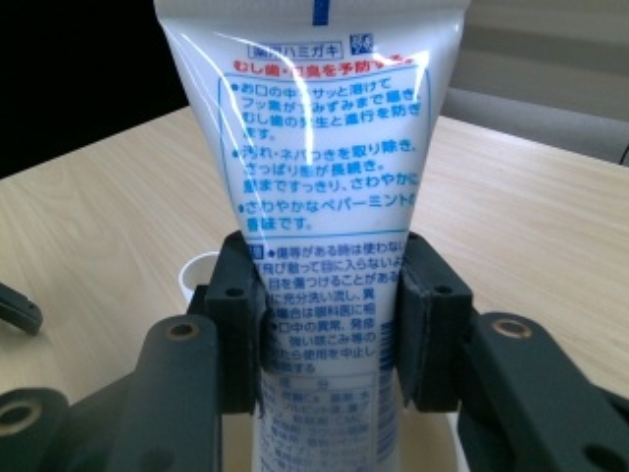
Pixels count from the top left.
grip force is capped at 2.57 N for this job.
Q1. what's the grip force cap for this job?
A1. the grip force is capped at 2.57 N.

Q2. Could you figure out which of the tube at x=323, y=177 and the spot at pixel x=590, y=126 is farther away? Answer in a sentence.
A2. My answer is the spot at pixel x=590, y=126.

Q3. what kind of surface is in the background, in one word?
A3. table

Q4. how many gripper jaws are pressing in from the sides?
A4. two

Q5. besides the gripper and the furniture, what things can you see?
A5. a toothpaste tube and a white round rim behind it

